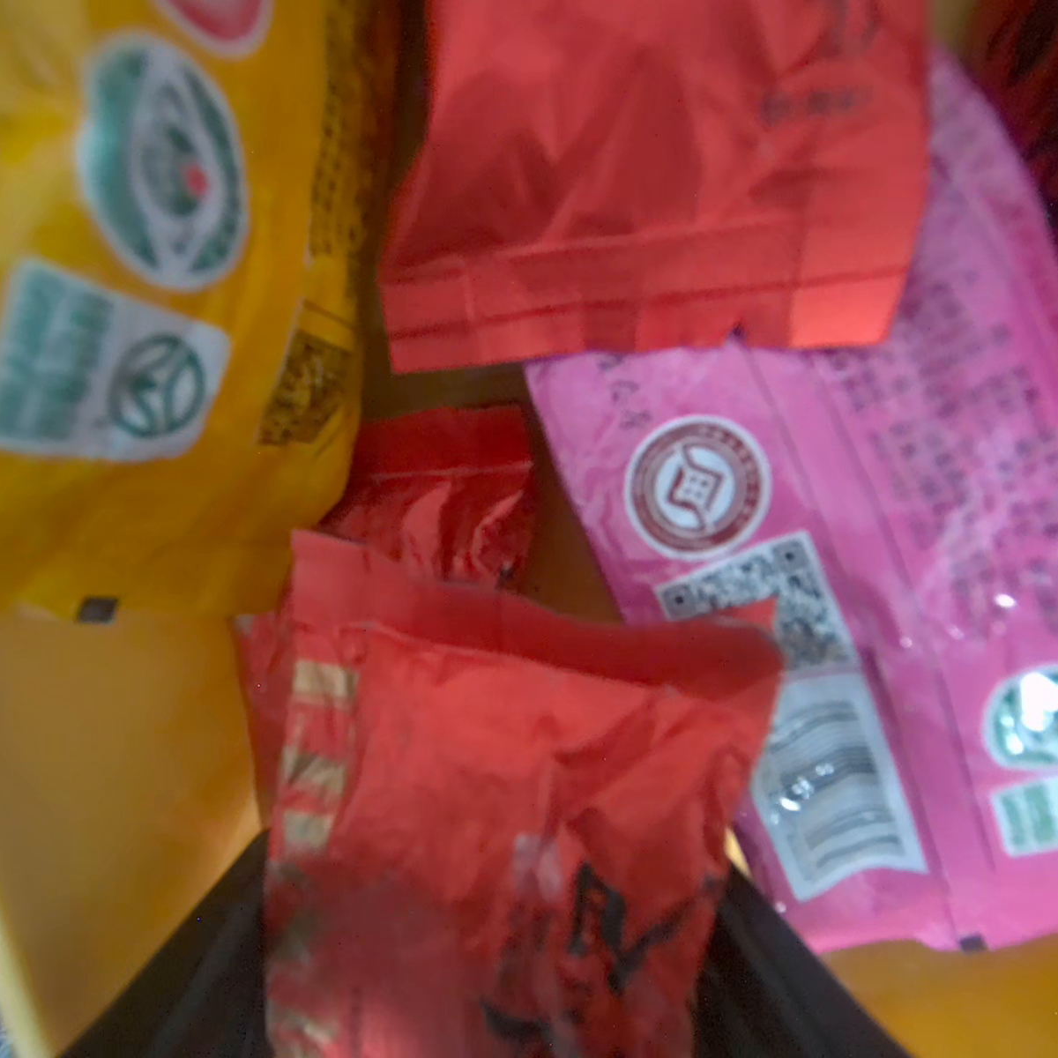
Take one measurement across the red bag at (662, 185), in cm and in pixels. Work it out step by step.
True span ≈ 5.0 cm
Edge pixels: (403, 185), (924, 185)
Apparent span = 924 - 403 = 521 px
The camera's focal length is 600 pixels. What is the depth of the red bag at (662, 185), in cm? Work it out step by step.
Depth = focal length · true span / apparent span = 600 · 5.0 / 521 = 5.8 cm
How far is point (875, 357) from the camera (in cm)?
6.3
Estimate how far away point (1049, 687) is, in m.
0.063
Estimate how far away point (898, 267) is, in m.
0.059
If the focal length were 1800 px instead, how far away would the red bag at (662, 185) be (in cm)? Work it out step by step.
Depth = focal length · true span / apparent span = 1800 · 5.0 / 521 = 17.3 cm
